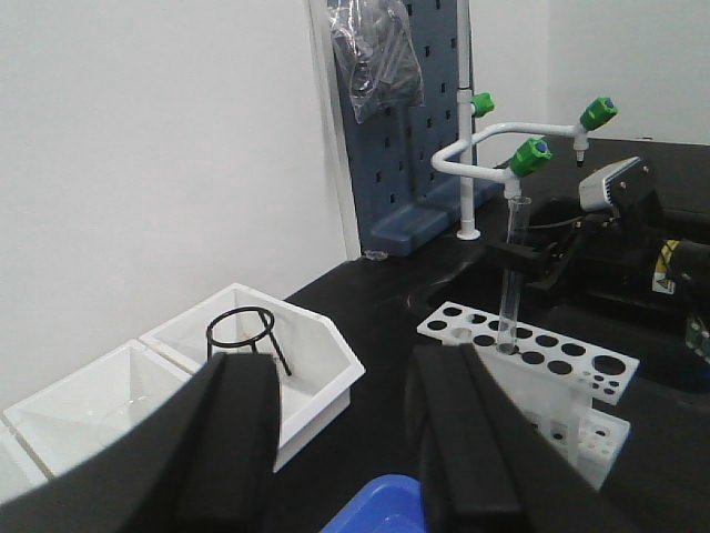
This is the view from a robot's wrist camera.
Estimate the distance between the camera and the spot at (364,214).
1023 millimetres
Estimate the distance between the camera and the spot at (285,147).
890 millimetres
ok so the spot at (472,498) and the spot at (234,23), which one is further away from the camera in this shot
the spot at (234,23)
Answer this for the image: the spot at (617,215) closer to the camera than the spot at (266,374)? (Y/N)
N
Say how far the spot at (472,498) is from the spot at (617,215).
397 millimetres
how far is the spot at (364,214) from the spot at (234,23) in real life
406 millimetres
Find the distance between the spot at (438,453) and the camera.
94 millimetres
